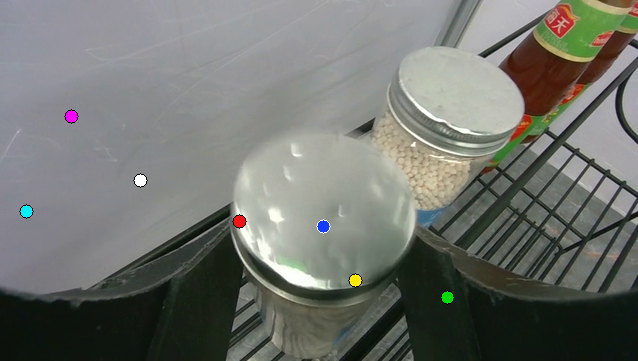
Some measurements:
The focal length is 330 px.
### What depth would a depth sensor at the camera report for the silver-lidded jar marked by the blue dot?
99 mm

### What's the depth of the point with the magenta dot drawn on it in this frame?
208 mm

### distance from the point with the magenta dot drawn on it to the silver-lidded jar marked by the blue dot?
205 mm

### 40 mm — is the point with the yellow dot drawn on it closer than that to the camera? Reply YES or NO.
NO

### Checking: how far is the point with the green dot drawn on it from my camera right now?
88 mm

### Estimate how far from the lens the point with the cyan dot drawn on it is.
231 mm

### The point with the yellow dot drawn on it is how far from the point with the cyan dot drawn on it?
262 mm

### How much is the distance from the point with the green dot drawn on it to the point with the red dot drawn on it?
63 mm

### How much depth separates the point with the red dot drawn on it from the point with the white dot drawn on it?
191 mm

